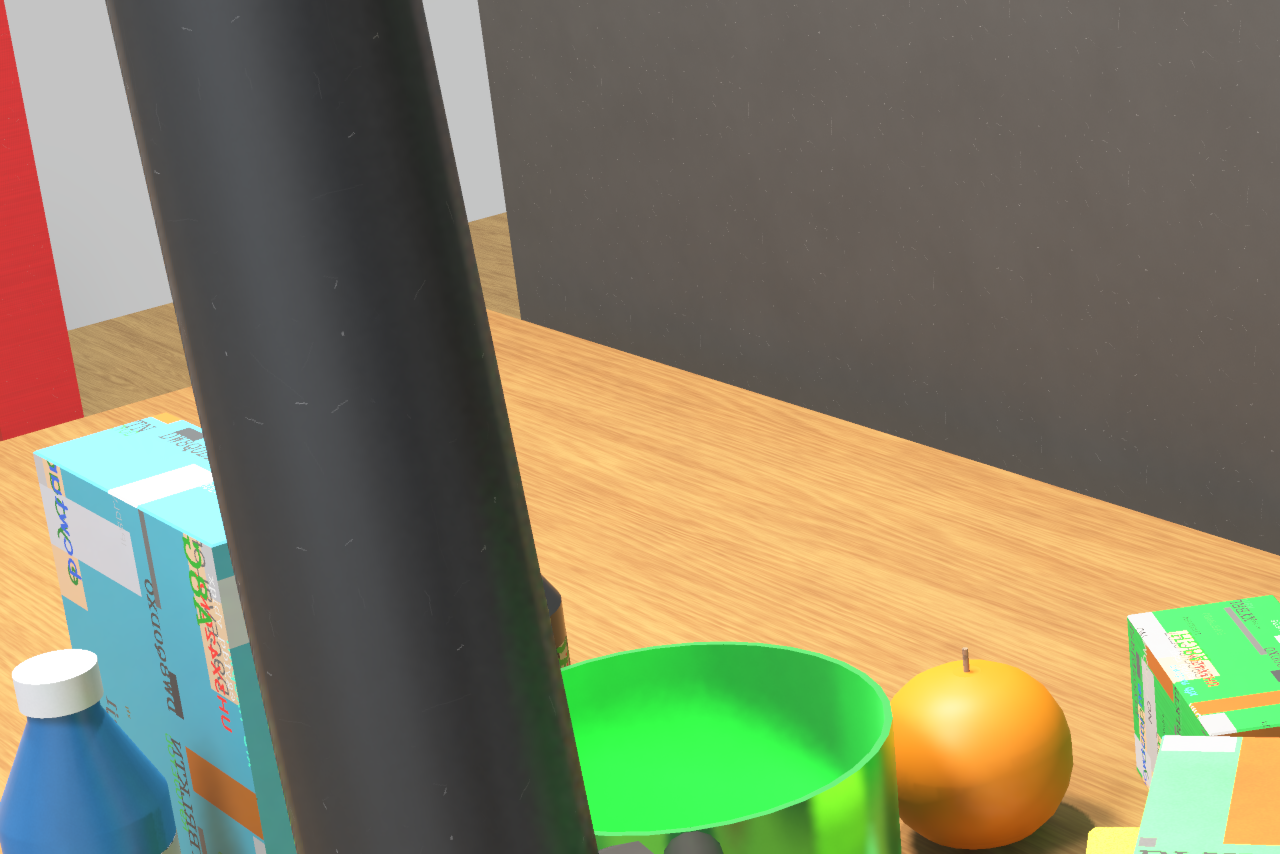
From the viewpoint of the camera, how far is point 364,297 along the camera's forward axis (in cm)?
58.2

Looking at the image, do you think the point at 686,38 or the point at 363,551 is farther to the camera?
the point at 686,38

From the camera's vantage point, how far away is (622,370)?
1.797 meters

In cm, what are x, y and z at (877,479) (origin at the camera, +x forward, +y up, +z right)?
(153.5, -3.0, 13.7)

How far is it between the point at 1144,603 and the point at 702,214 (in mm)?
569

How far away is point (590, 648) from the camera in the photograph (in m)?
1.348

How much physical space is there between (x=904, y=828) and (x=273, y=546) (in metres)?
0.581

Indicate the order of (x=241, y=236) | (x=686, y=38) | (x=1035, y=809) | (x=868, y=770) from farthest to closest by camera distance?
(x=686, y=38) > (x=1035, y=809) > (x=868, y=770) > (x=241, y=236)

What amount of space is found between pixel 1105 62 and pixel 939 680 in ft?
1.564

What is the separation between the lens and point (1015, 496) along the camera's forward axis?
148.3 centimetres

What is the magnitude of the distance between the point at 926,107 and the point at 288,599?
3.375 feet

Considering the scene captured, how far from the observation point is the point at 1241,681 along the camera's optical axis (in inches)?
41.33

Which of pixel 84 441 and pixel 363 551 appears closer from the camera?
pixel 363 551

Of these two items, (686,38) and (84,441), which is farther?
(686,38)

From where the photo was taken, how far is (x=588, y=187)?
6.261ft

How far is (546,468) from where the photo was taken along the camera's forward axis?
1.622 meters

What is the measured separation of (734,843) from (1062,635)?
396 mm

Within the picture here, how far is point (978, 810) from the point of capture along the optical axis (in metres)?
1.063

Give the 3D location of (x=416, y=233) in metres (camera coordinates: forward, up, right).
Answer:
(0.589, 0.043, -0.050)

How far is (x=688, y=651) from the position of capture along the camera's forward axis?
109.5cm

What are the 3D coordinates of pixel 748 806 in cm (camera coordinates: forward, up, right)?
(111.1, -15.9, 4.5)

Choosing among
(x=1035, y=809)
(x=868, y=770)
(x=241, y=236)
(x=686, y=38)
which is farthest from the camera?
(x=686, y=38)

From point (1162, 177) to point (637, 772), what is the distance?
502mm
